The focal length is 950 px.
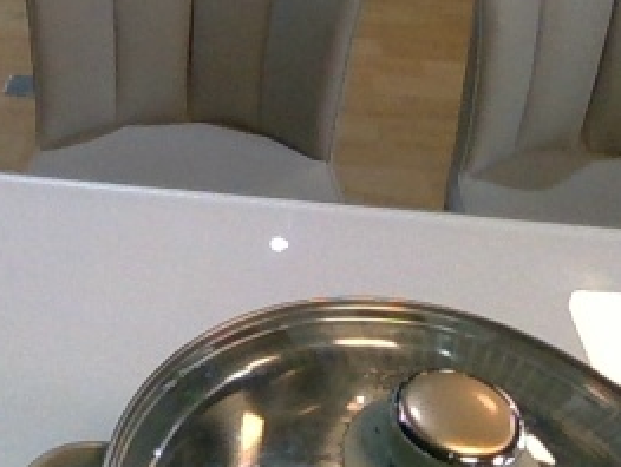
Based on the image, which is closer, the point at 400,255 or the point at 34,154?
the point at 400,255

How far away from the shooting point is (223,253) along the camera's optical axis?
734mm

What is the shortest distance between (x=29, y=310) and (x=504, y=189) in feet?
3.021

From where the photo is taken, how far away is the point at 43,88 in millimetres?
1354

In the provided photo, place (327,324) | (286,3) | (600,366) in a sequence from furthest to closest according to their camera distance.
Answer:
(286,3) > (600,366) > (327,324)

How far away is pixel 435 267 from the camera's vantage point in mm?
753

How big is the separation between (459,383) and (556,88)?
1182 millimetres

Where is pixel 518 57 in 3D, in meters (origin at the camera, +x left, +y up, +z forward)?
(-0.286, 0.249, 1.370)

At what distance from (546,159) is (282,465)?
1150 mm

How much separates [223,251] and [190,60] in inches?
30.67

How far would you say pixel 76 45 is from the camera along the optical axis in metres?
1.339

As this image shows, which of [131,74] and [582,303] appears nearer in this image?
[582,303]

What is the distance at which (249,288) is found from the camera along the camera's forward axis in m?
0.703

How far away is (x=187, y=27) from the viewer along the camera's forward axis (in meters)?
1.416

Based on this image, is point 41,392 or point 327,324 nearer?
point 327,324

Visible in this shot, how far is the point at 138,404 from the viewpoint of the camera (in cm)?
38.6

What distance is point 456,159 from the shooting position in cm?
146.1

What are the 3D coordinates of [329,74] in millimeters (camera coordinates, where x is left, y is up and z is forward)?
(-25, 228, 1357)

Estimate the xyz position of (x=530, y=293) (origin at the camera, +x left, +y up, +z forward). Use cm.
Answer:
(-16.1, -4.4, 74.5)

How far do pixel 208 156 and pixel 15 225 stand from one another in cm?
69.1

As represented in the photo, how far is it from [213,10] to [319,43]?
179mm

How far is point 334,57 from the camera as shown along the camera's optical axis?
134.3cm

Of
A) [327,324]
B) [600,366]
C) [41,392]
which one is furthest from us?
[600,366]
